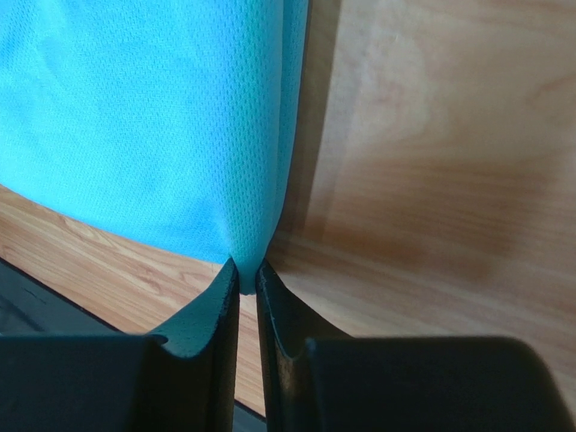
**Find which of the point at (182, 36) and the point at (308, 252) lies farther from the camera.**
Looks like the point at (308, 252).

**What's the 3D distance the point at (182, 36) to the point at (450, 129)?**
About 8 cm apart.

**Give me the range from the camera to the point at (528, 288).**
Around 11 cm.

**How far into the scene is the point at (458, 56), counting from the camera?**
Looks like 9 cm.

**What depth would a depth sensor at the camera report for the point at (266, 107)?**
About 11 cm from the camera.

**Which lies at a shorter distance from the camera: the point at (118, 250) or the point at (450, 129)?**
The closer one is the point at (450, 129).

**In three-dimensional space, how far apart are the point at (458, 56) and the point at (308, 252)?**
Around 7 cm, point to point.

